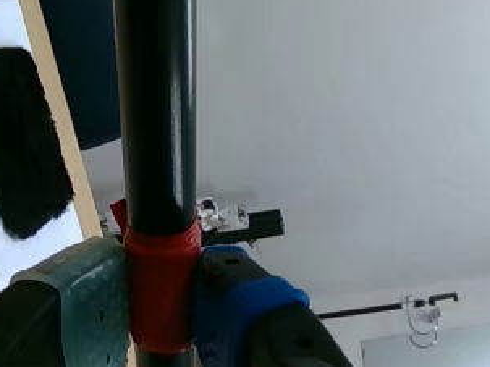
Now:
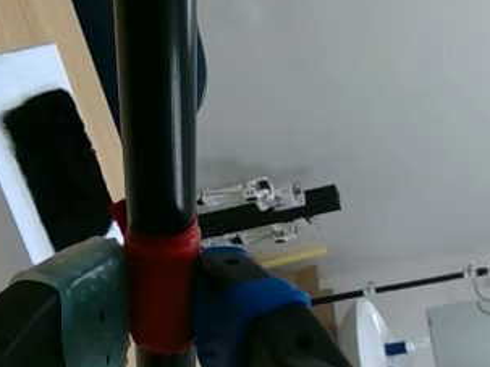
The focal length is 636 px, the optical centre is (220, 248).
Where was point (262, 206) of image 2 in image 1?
[206, 226]
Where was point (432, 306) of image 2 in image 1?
[367, 337]
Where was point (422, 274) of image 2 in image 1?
[358, 305]
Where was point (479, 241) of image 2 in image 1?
[414, 275]
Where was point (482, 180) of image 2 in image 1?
[421, 214]
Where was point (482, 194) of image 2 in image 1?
[420, 229]
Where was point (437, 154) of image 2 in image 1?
[380, 186]
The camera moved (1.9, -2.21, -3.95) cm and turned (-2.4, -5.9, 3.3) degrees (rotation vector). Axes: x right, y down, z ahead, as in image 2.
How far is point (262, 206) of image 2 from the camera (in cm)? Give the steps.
In image 1: (206, 226)
Lens distortion: small
With the camera's turn undone = (206, 226) rotated by (2.4, 5.9, -3.3) degrees = (270, 198)
Disparity in x = 270 - 262 = 8 px, too small to triangulate
Depth ≈ 200.4 cm
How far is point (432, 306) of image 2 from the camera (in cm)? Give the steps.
In image 1: (367, 337)
Lens distortion: small
With the camera's turn undone = (367, 337) rotated by (2.4, 5.9, -3.3) degrees = (441, 302)
Disparity in x = 441 - 432 = 9 px, too small to triangulate
Depth ≈ 274.1 cm
